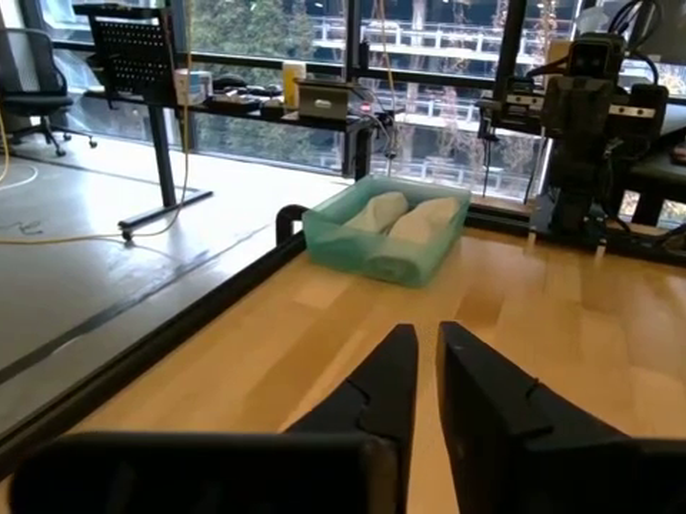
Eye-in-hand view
Q: Which is closer to the camera if you compare the spot at pixel x=336, y=50 and the spot at pixel x=85, y=166?
A: The spot at pixel x=336, y=50
Q: The spot at pixel x=395, y=254 and the spot at pixel x=255, y=73: which one is nearer to the camera?
A: The spot at pixel x=395, y=254
Q: So how far is the spot at pixel x=137, y=170 from the spot at pixel x=395, y=254?
A: Approx. 12.5 feet
Q: What's the z-distance of the spot at pixel x=137, y=170 from the camera?
A: Approx. 12.8 feet
Q: depth check: the spot at pixel x=153, y=139 vs the spot at pixel x=3, y=273, which is farther
A: The spot at pixel x=153, y=139
